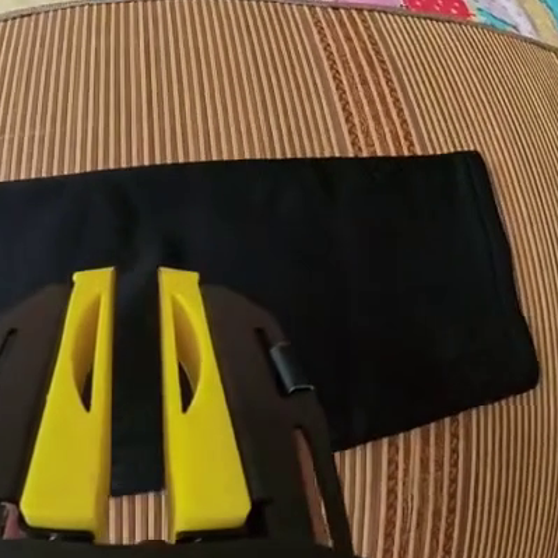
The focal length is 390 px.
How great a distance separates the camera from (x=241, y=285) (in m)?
0.266

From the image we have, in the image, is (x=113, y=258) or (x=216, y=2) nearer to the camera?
(x=113, y=258)

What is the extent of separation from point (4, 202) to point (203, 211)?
0.506 ft

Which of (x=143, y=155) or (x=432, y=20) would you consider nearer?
(x=143, y=155)

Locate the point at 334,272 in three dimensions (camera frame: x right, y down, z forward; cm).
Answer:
(4.1, -0.5, 29.3)

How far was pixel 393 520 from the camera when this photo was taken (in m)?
0.265

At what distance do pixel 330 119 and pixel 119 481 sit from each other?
12.85 inches

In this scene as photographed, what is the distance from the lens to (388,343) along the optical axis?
0.949 feet

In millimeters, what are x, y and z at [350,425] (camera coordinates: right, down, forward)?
(54, 100, 268)

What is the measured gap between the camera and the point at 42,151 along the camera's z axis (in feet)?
0.871

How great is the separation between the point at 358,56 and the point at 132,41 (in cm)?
22.1

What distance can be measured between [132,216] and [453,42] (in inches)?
16.59

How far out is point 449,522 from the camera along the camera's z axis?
275 millimetres

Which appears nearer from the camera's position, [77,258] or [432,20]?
[77,258]

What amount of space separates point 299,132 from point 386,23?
0.205 metres

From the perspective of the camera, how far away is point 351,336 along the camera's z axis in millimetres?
283

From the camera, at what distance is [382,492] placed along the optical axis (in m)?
0.268

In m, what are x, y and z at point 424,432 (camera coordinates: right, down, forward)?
(0.117, 0.112, 0.286)

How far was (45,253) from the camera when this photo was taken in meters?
0.235

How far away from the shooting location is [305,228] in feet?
0.966

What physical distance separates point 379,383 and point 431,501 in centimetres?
10.7
